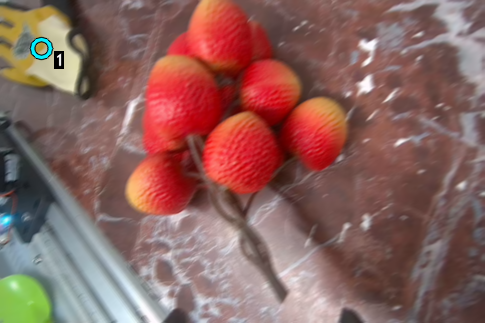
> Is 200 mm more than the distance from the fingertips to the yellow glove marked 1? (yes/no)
no
